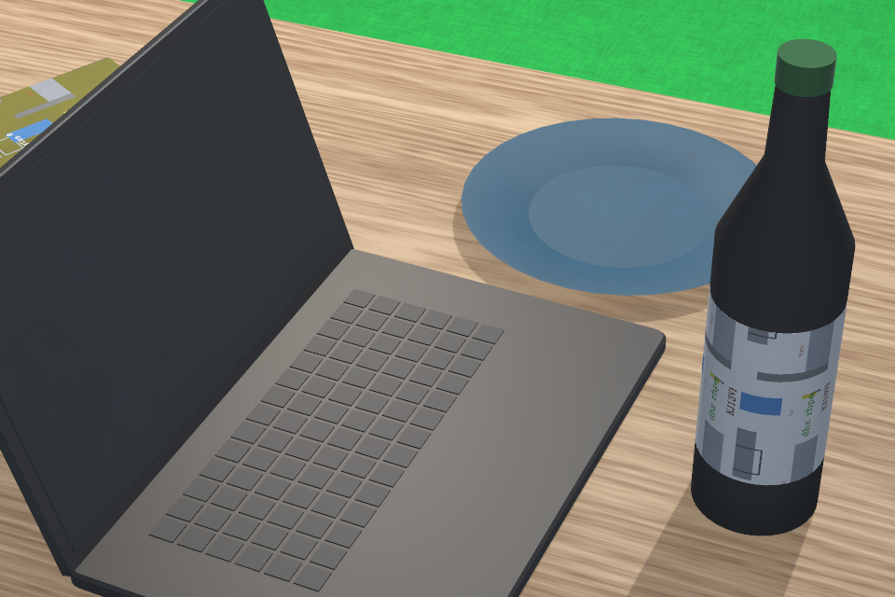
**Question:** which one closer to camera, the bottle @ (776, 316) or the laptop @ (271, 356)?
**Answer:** bottle

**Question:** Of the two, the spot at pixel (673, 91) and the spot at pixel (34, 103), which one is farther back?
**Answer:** spot at pixel (673, 91)

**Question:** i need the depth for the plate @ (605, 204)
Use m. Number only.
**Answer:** 1.41

